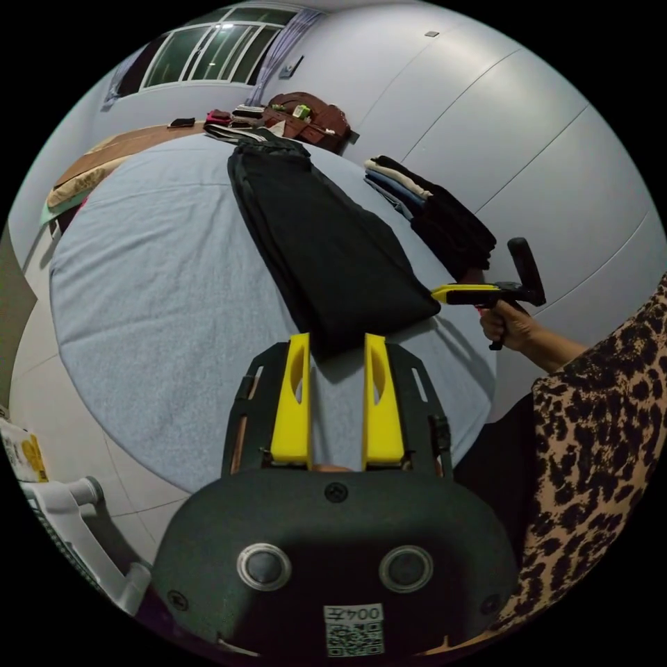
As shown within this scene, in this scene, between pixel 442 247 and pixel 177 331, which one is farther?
pixel 442 247

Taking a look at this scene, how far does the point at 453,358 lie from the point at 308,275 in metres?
0.398

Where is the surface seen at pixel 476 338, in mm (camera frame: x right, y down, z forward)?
(489, -6, 592)

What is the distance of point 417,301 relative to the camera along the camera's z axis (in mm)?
394

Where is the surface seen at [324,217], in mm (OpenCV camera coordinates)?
(-30, -262, 368)

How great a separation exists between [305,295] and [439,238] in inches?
30.21

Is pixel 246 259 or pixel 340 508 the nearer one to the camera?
pixel 340 508

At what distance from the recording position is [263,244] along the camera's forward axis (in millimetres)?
265

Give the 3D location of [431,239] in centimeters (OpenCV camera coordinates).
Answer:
(40.7, -44.5, 73.5)

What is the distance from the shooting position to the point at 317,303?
0.254m

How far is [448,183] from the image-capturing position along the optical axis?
835 mm

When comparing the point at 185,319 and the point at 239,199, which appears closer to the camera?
the point at 185,319

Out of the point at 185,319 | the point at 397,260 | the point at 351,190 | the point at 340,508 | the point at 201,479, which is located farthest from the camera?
the point at 351,190

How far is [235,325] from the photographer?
209 millimetres

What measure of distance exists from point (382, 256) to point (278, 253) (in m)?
0.248

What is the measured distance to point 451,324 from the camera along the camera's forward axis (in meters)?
0.512

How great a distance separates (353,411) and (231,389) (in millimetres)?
151

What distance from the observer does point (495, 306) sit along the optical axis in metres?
0.296

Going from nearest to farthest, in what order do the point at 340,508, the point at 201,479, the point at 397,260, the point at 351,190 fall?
the point at 340,508 < the point at 201,479 < the point at 397,260 < the point at 351,190

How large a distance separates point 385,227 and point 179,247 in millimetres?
482

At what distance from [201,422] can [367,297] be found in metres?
0.287

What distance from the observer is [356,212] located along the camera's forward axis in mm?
448

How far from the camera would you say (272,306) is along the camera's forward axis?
24.5 centimetres
